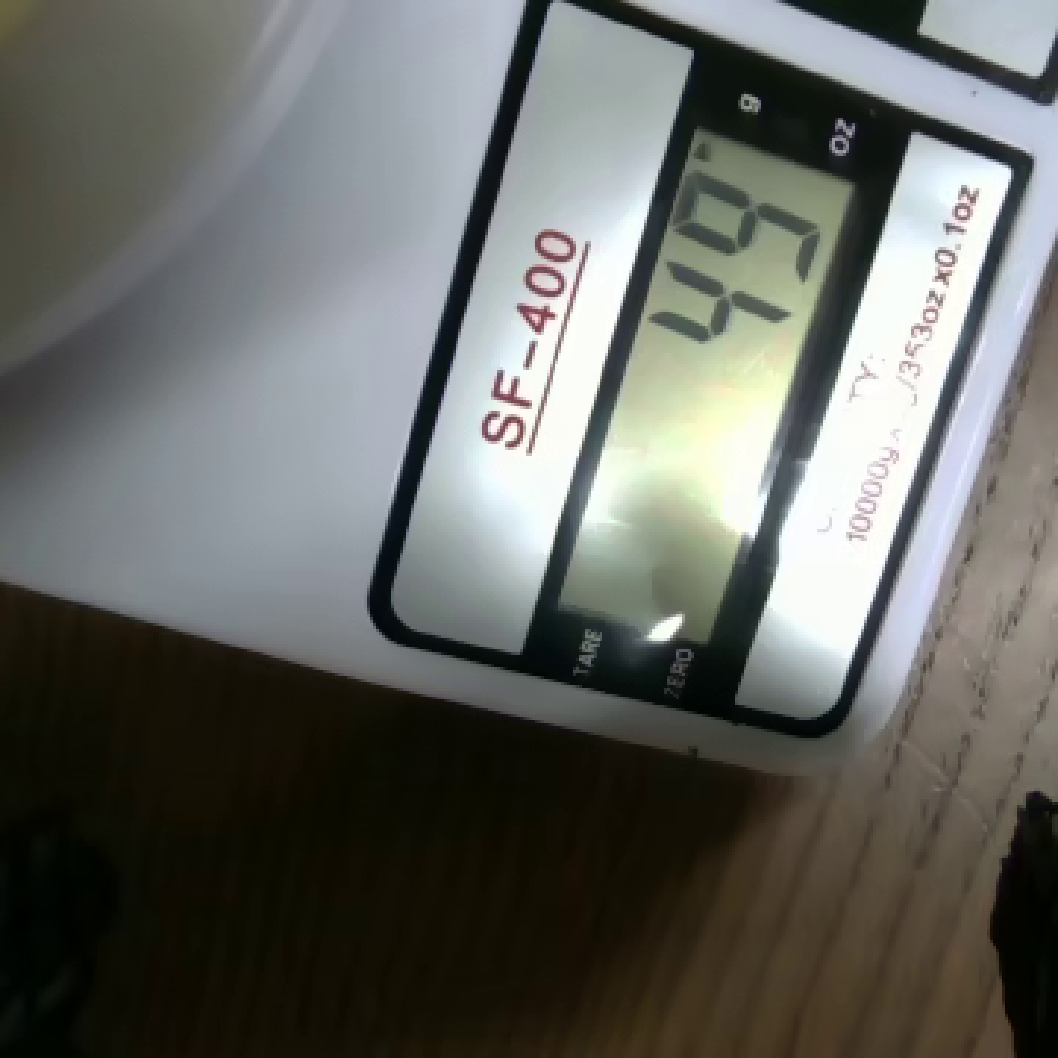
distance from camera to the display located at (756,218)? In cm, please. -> 10.0 cm
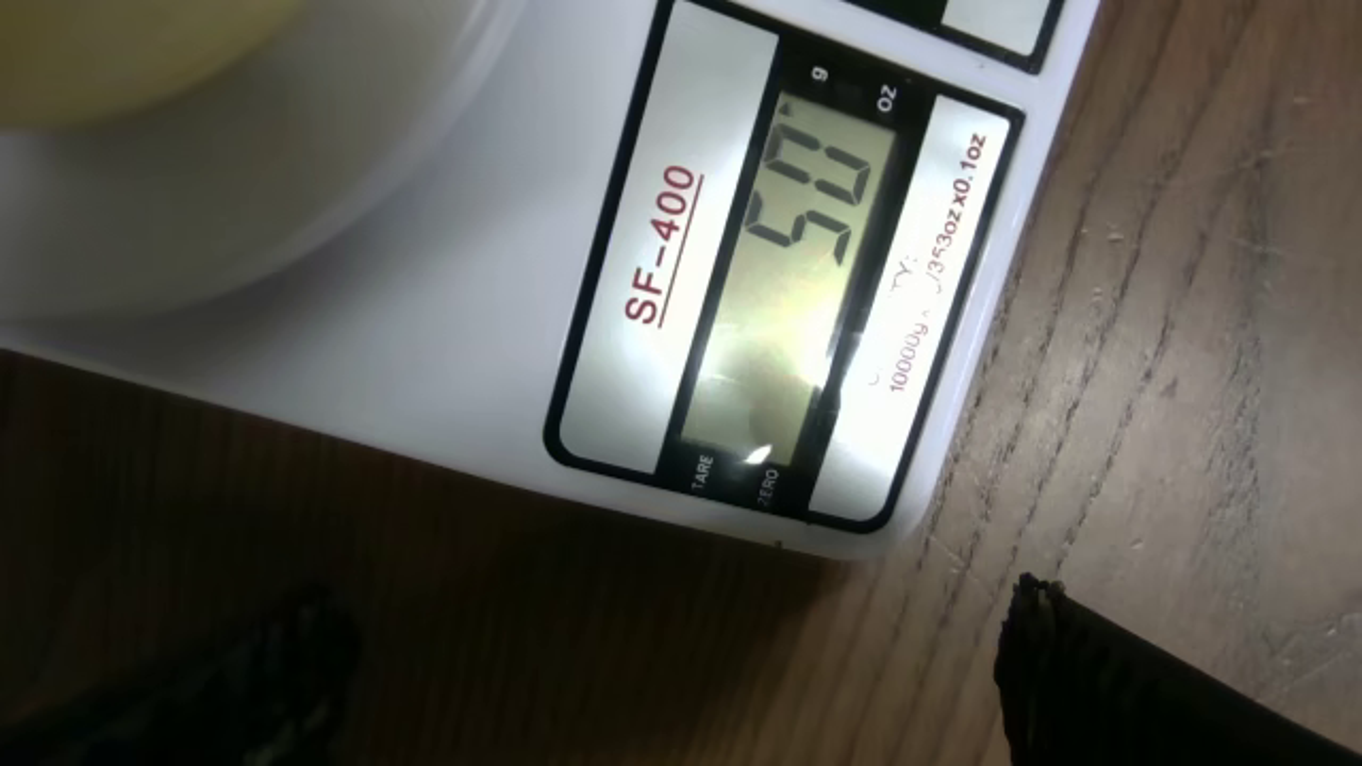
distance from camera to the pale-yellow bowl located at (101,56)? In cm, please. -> 7.4 cm
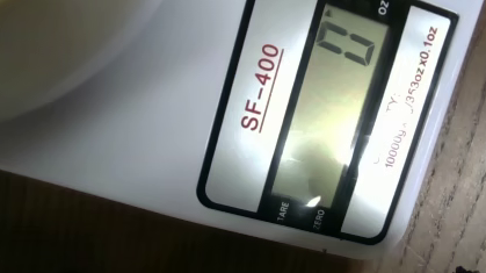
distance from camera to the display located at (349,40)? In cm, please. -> 10.0 cm
